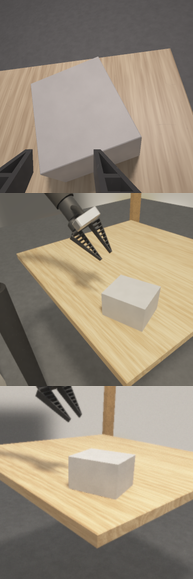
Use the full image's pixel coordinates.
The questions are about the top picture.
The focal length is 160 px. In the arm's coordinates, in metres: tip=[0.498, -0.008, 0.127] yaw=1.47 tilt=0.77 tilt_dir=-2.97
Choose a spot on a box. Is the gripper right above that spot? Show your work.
Box: pixel (81, 121)
Spot straight below the gripper: (104, 185)
Error right in the image ≈ -0.010 m
Error up in the image ≈ 0.058 m
Image right, in the arm's axes = (cos(yaw), sin(yaw)) = (cos(1.47), sin(1.47)) = (0.101, 0.995)
Image up, in the arm's axes = (-sin(yaw), cos(yaw)) = (-0.995, 0.101)
Move = error right · image right + error up · image up = -0.010 · (0.101, 0.995) + 0.058 · (-0.995, 0.101) = (-0.059, -0.004) m
New position = tip + move = (0.498, -0.008) + (-0.059, -0.004) = (0.439, -0.012) m
Length of the move = √((-0.059)² + (-0.004)²) = 0.059 m
Lined up (within 0.02 m)? 0.059 ≥ 0.02, so no
